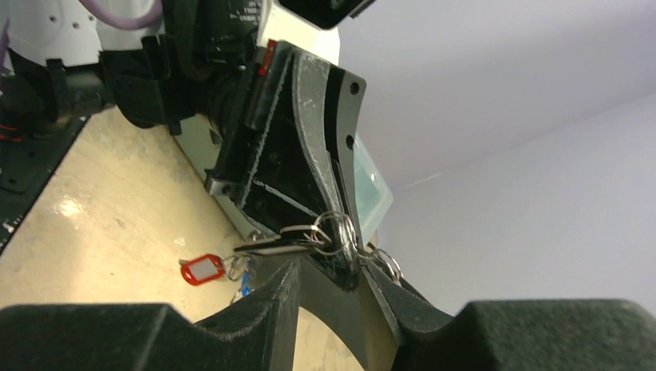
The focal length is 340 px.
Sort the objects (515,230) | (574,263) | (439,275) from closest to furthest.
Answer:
1. (574,263)
2. (515,230)
3. (439,275)

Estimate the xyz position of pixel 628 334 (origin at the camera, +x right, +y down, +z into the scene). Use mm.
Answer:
(28, 14, 32)

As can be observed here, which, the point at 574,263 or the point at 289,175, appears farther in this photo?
the point at 574,263

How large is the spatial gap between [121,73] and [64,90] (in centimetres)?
11.8

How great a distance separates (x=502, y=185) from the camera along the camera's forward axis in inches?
32.14

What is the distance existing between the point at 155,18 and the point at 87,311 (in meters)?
0.276

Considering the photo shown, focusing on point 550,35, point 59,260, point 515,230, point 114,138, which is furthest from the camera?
point 515,230

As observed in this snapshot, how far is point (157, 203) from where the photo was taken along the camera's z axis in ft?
1.667

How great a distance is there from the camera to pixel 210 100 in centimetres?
24.1

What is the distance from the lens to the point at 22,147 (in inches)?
15.57

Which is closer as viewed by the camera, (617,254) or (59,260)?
(59,260)

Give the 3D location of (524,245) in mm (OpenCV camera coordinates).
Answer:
(411, 119, 720)

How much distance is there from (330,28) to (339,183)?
0.308ft

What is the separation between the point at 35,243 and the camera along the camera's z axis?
38.4 centimetres

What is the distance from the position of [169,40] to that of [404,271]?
0.780 meters

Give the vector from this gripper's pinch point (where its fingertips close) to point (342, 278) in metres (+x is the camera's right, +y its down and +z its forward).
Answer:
(0.006, 0.017, 0.017)

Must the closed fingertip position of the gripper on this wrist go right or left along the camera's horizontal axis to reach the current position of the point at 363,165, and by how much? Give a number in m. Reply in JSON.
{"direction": "right", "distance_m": 0.054}

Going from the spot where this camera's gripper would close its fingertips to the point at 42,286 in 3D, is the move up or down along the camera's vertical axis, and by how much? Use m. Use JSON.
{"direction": "down", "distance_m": 0.083}

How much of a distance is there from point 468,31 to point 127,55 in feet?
1.858

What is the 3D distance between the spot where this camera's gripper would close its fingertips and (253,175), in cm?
7.1

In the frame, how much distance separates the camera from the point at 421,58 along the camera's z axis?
0.659 metres

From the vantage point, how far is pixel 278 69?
0.176 m

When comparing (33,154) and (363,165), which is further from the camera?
(363,165)

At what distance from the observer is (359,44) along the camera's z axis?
642 millimetres

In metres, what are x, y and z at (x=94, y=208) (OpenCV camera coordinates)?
(-0.319, 0.024, 0.442)

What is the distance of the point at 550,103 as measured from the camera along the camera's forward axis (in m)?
0.728

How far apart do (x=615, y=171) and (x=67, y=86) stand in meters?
0.901
